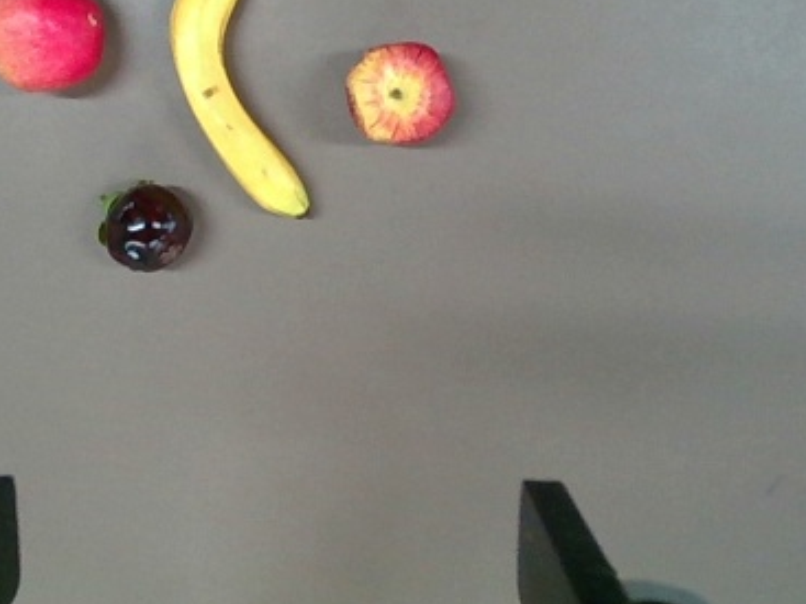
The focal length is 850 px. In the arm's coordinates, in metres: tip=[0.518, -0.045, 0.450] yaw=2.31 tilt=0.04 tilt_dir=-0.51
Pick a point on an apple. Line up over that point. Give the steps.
Apple: at (398, 88)
Going straight down, the gripper lands at: (333, 224)
Offset right in the image ~ 0.044 m
Offset up in the image ~ 0.095 m
Image right, in the arm's axes = (cos(yaw), sin(yaw)) = (cos(2.31), sin(2.31)) = (-0.674, 0.739)
Image up, in the arm's axes = (-sin(yaw), cos(yaw)) = (-0.739, -0.674)
Move = offset right * image right + offset up * image up = 0.044 * (-0.674, 0.739) + 0.095 * (-0.739, -0.674) = (-0.100, -0.032) m
Goal = tip + move = (0.518, -0.045) + (-0.100, -0.032) = (0.418, -0.077) m
Length of the move = sqrt((-0.100)**2 + (-0.032)**2) = 0.105 m
Already lined up (within 0.02 m)? 0.105 >= 0.02, so no
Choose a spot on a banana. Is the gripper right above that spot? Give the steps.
Banana: at (205, 5)
Going straight down, the gripper lands at: (333, 224)
Offset right in the image ~ -0.081 m
Offset up in the image ~ 0.152 m
Image right, in the arm's axes = (cos(yaw), sin(yaw)) = (cos(2.31), sin(2.31)) = (-0.674, 0.739)
Image up, in the arm's axes = (-sin(yaw), cos(yaw)) = (-0.739, -0.674)
Move = offset right * image right + offset up * image up = -0.081 * (-0.674, 0.739) + 0.152 * (-0.739, -0.674) = (-0.058, -0.162) m
Goal = tip + move = (0.518, -0.045) + (-0.058, -0.162) = (0.460, -0.207) m
Length of the move = sqrt((-0.058)**2 + (-0.162)**2) = 0.172 m
Lined up (within 0.02 m)? 0.172 >= 0.02, so no
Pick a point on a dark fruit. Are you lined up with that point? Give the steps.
Dark fruit: at (146, 231)
Going straight down, the gripper lands at: (333, 224)
Offset right in the image ~ -0.125 m
Offset up in the image ~ 0.003 m
Image right, in the arm's axes = (cos(yaw), sin(yaw)) = (cos(2.31), sin(2.31)) = (-0.674, 0.739)
Image up, in the arm's axes = (-sin(yaw), cos(yaw)) = (-0.739, -0.674)
Move = offset right * image right + offset up * image up = -0.125 * (-0.674, 0.739) + 0.003 * (-0.739, -0.674) = (0.082, -0.094) m
Goal = tip + move = (0.518, -0.045) + (0.082, -0.094) = (0.600, -0.139) m
Length of the move = sqrt(0.082**2 + (-0.094)**2) = 0.125 m
Lined up (within 0.02 m)? 0.125 >= 0.02, so no
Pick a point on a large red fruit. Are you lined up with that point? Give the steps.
Large red fruit: at (42, 27)
Going straight down, the gripper lands at: (333, 224)
Offset right in the image ~ -0.179 m
Offset up in the image ~ 0.138 m
Image right, in the arm's axes = (cos(yaw), sin(yaw)) = (cos(2.31), sin(2.31)) = (-0.674, 0.739)
Image up, in the arm's axes = (-sin(yaw), cos(yaw)) = (-0.739, -0.674)
Move = offset right * image right + offset up * image up = -0.179 * (-0.674, 0.739) + 0.138 * (-0.739, -0.674) = (0.019, -0.225) m
Goal = tip + move = (0.518, -0.045) + (0.019, -0.225) = (0.537, -0.270) m
Length of the move = sqrt(0.019**2 + (-0.225)**2) = 0.226 m
Lined up (within 0.02 m)? 0.226 >= 0.02, so no
